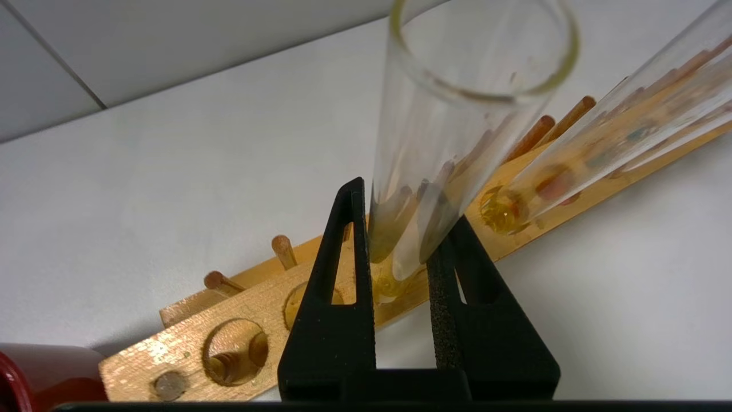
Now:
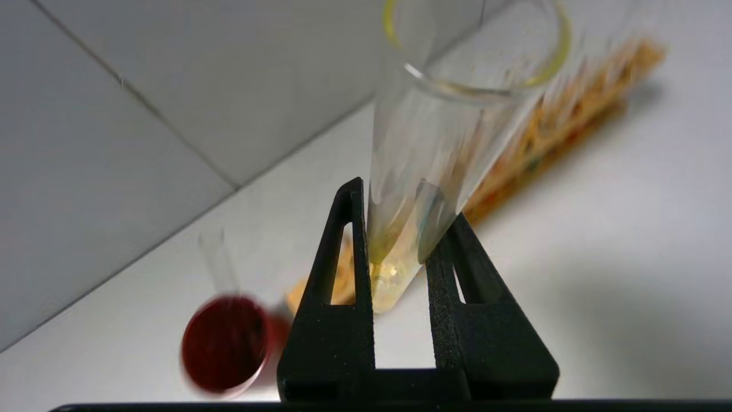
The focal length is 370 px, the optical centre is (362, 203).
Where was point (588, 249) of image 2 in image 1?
[652, 319]
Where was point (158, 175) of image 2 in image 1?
out of view
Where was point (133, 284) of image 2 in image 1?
out of view
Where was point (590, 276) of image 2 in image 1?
[654, 364]
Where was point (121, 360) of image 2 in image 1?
out of view
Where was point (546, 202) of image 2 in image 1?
[596, 233]
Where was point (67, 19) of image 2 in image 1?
out of view
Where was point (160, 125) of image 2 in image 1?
out of view
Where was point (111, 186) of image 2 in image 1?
out of view
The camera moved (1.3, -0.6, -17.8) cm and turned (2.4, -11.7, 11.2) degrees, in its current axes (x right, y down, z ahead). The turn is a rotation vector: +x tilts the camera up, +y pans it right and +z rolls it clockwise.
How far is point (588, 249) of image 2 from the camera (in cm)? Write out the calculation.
In image 1: (652, 319)
Lens distortion: small
Corrected for the turn = (652, 319) rotated by (-2.4, 11.7, -11.2) degrees = (830, 283)
Shift in x = 830 − 588 = 242 px
Pixels from centre = 830 − 362 = 468 px
Depth = (focal length × move right − pixels from centre × move ahead) ÷ shift = (370 × 1.3 − 468 × (-17.8)) ÷ 242 = (481 − (-8330.4)) ÷ 242 = 8811.4 ÷ 242 = 36.4 cm
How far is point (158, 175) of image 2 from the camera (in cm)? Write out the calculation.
In image 1: out of view, so can't triangulate
Depth by eye ≈ 38.1 cm
